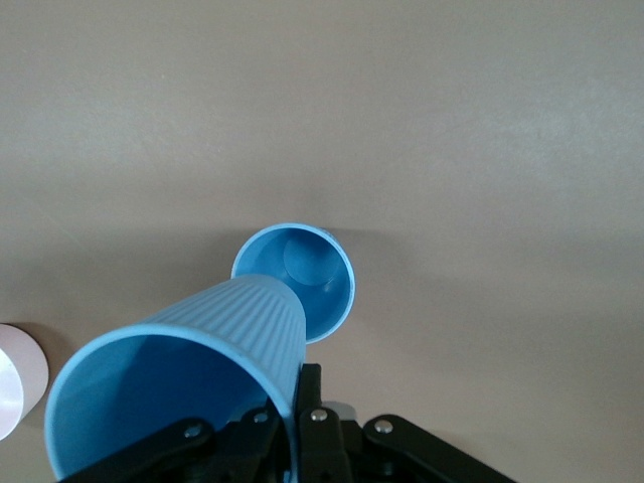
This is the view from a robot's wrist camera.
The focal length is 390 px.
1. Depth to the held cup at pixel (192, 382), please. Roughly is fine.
About 19 cm
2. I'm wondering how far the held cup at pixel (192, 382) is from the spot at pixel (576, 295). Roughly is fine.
About 33 cm
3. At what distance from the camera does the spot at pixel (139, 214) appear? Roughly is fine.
About 38 cm
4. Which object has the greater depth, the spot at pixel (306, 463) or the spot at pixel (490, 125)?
The spot at pixel (490, 125)
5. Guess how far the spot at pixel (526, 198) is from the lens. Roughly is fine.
About 34 cm
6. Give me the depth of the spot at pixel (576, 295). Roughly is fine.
About 34 cm
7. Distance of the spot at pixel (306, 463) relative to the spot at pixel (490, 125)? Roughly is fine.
About 32 cm
